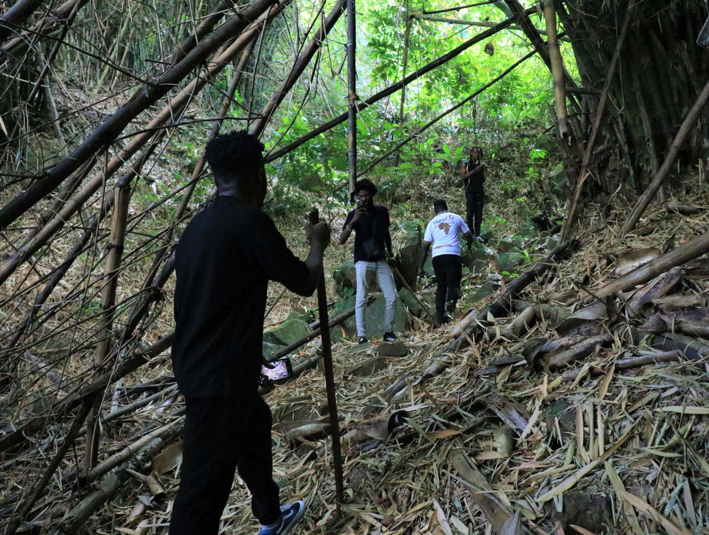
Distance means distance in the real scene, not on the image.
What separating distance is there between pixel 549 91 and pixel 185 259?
9.69m

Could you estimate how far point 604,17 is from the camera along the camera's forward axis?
348 cm

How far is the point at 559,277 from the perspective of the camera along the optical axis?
11.1 feet

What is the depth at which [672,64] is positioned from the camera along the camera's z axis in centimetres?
342

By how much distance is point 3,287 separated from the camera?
5.31 m

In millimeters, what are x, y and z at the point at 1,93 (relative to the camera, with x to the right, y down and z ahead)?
(-2924, -1438, 3855)

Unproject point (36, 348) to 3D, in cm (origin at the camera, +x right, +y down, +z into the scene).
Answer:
(-293, 75, 429)

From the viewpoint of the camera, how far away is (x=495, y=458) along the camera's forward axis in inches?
81.4

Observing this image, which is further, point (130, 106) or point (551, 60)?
point (551, 60)

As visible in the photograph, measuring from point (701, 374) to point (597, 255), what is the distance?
1.51 m

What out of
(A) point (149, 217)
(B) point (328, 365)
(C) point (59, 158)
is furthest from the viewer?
(A) point (149, 217)

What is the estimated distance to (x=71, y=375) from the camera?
358 centimetres

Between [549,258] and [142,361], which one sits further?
[549,258]

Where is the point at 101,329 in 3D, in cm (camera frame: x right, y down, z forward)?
(-136, 33, 251)

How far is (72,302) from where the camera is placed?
2.50 metres

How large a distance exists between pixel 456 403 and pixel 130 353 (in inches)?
72.1

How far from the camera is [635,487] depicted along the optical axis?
1.66m

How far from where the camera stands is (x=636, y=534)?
153 cm

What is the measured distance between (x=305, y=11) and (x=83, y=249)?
295 centimetres

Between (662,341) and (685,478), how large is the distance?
761 mm

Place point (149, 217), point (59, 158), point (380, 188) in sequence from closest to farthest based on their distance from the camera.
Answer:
point (59, 158) < point (149, 217) < point (380, 188)

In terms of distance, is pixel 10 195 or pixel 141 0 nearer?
pixel 141 0

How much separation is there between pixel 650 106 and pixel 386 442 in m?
3.18
